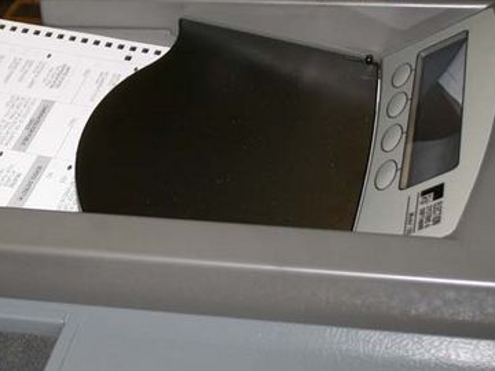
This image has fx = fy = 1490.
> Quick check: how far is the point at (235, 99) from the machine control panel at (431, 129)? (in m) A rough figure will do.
Approximately 0.15 meters
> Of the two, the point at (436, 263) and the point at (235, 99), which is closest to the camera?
The point at (436, 263)
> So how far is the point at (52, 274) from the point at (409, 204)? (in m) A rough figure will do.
Approximately 0.25 meters
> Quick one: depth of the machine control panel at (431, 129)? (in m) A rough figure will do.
Approximately 1.10 meters
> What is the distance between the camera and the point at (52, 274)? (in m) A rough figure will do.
Approximately 0.98 meters
